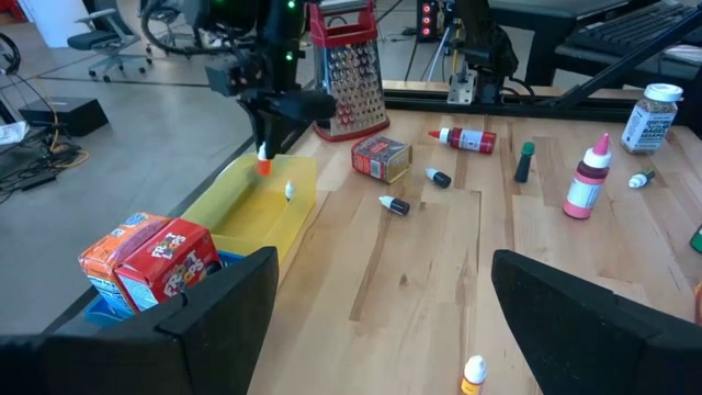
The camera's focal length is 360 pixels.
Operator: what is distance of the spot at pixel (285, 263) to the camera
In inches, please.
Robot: The depth is 16.2 inches.
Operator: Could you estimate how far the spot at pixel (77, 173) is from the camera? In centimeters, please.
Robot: Roughly 202.7 centimeters from the viewpoint.
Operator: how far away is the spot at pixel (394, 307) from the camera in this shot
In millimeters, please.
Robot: I'd say 357 millimeters.
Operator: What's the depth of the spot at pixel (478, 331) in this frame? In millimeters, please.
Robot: Its depth is about 329 millimeters.
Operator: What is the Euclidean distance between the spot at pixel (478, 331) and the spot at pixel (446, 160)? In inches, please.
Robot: Around 10.2 inches.
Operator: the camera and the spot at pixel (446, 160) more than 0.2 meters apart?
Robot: Yep
